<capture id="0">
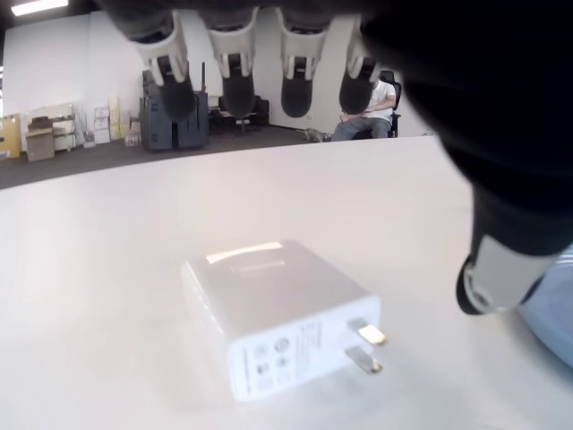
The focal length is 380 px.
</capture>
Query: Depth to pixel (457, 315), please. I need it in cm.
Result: 16.8
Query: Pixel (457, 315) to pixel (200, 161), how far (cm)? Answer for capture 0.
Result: 38.8
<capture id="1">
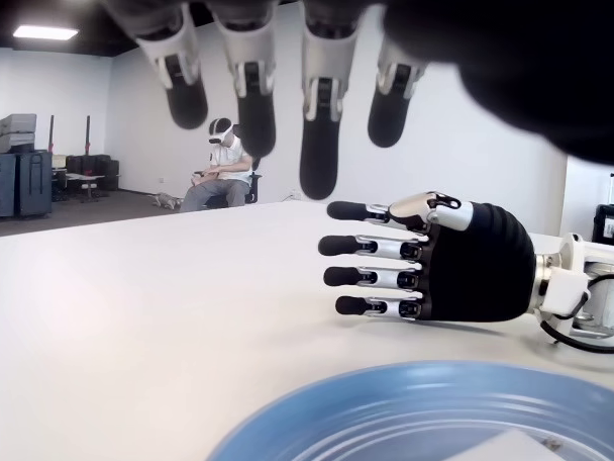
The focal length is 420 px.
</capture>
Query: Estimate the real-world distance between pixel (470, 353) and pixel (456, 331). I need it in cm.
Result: 3.7
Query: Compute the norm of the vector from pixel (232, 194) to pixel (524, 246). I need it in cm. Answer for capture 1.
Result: 262.9
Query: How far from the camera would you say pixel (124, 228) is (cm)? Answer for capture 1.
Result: 52.8
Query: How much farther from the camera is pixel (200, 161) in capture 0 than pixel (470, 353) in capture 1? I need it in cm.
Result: 24.8
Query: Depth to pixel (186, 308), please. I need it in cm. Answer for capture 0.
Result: 17.5
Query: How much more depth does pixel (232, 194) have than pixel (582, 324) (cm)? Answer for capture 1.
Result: 254.3
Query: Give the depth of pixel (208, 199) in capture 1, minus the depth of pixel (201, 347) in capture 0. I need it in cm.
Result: 261.1
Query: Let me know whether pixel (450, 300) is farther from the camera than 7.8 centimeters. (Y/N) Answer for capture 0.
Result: Y
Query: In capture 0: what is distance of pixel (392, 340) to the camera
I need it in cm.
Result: 15.3
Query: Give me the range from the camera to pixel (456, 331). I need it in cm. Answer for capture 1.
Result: 26.6
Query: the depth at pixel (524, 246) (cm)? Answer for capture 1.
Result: 22.2
